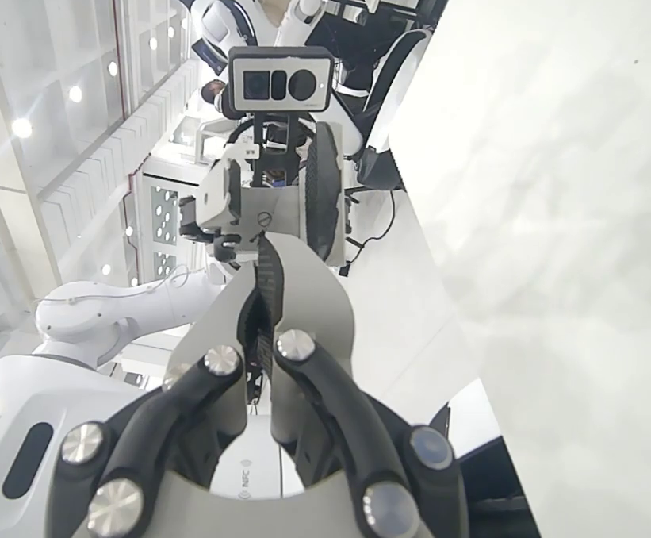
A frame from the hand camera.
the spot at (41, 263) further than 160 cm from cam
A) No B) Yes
B) Yes
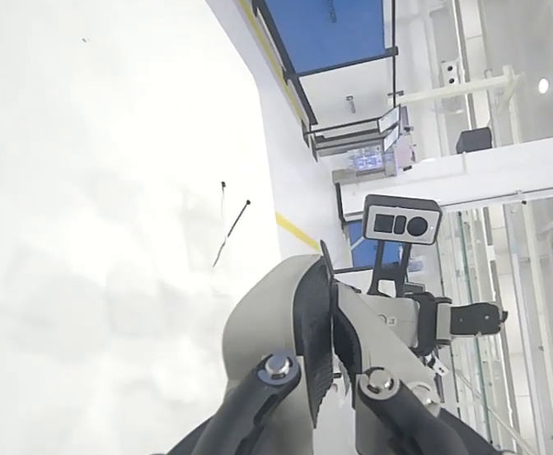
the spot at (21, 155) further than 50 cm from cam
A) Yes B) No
B) No
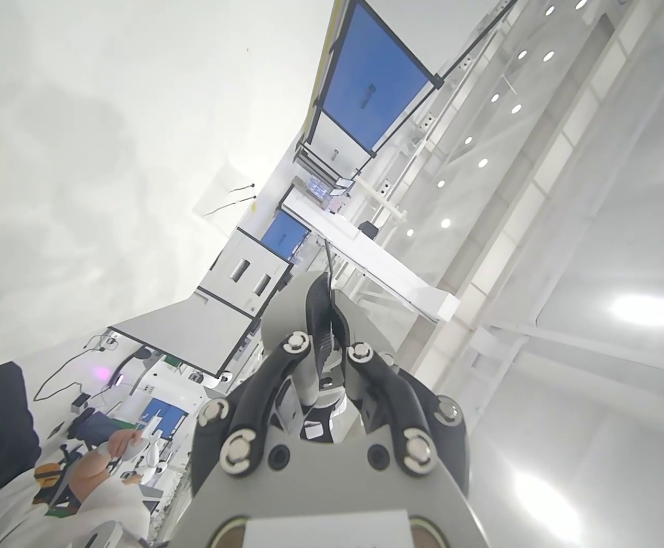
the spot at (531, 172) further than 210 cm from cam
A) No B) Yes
B) Yes
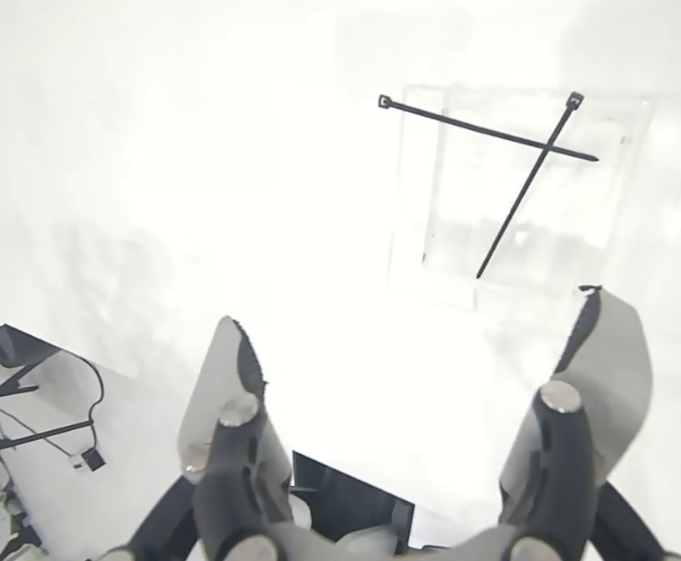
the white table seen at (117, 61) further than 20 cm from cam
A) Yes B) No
A) Yes
